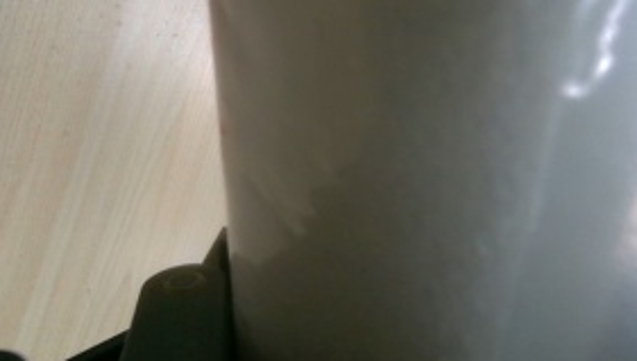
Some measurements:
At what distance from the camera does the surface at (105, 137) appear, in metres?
Somewhere near 0.213 m.

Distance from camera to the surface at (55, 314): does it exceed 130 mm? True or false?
True.

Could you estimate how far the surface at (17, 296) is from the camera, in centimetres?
Somewhere near 19.7 cm.

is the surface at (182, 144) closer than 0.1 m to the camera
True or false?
False.

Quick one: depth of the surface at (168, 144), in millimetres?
The camera is 260 mm from the surface at (168, 144).

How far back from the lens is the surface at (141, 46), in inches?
Somewhere near 8.4 in.

